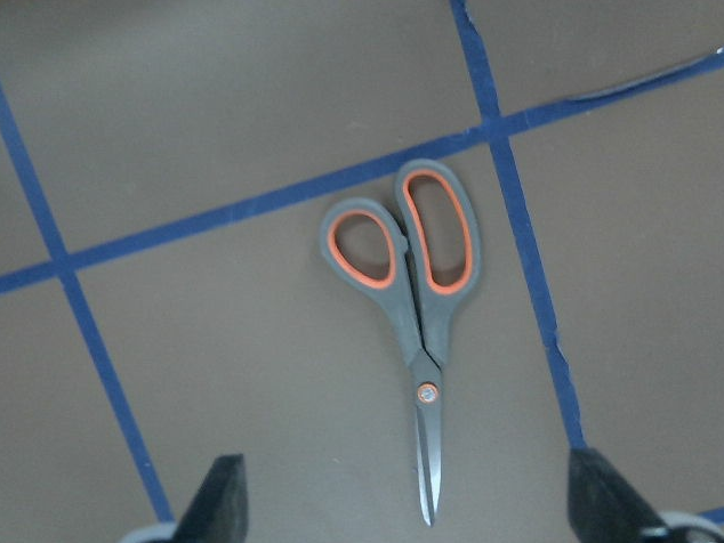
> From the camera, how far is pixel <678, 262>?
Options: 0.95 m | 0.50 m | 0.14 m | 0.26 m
0.26 m
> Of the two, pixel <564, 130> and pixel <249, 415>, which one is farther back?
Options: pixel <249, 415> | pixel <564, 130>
pixel <249, 415>
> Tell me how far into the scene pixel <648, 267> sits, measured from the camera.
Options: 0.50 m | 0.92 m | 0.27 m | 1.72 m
0.27 m
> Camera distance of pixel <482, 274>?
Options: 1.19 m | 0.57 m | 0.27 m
0.27 m
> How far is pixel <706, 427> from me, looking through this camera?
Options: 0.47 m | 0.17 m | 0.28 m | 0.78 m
0.28 m
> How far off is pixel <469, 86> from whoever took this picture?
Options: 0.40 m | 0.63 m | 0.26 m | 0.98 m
0.26 m
